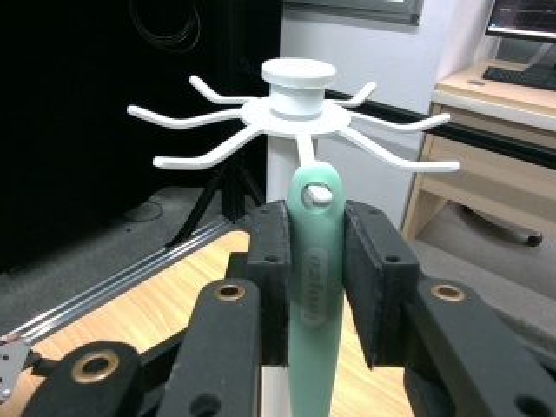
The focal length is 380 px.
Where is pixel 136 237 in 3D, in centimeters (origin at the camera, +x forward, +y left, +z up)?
(169.2, 63.1, -12.8)

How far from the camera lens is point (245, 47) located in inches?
59.37

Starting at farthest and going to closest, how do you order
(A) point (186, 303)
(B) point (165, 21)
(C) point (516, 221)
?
(B) point (165, 21) → (C) point (516, 221) → (A) point (186, 303)

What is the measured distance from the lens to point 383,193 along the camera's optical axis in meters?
1.587

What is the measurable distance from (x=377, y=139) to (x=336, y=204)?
1.469 meters

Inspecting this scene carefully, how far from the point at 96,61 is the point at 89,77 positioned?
5.8 centimetres

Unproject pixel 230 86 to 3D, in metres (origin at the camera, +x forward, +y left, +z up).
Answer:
(1.459, 0.184, 0.473)

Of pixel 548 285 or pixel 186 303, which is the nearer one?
pixel 186 303

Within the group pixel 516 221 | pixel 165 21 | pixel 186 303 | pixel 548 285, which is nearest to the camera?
pixel 186 303

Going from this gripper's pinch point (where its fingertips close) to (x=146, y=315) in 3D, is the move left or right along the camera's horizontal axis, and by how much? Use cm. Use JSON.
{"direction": "left", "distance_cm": 21.1}

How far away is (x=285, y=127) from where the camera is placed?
122mm

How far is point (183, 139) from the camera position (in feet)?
5.705

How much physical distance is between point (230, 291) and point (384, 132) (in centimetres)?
149.0

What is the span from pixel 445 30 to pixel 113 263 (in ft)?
4.859

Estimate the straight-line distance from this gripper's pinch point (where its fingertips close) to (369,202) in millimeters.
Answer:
1582

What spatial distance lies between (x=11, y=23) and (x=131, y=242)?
35.68 inches

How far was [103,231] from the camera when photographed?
5.604ft

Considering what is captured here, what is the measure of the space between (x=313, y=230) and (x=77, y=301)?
1.522 m

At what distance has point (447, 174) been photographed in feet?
4.617

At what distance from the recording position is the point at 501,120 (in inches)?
46.80

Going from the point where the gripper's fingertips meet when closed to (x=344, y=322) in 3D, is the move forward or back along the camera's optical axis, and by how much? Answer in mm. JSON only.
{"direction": "forward", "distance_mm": 468}

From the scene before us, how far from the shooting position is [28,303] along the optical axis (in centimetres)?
135.3

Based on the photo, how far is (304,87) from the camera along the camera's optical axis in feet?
0.391

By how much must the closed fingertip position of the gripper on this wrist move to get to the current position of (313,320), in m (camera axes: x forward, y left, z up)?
(0.010, -0.001, -0.030)

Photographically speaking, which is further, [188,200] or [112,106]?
[188,200]

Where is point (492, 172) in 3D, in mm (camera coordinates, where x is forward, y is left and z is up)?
(1300, -748, 124)

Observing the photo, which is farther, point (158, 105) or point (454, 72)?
point (158, 105)
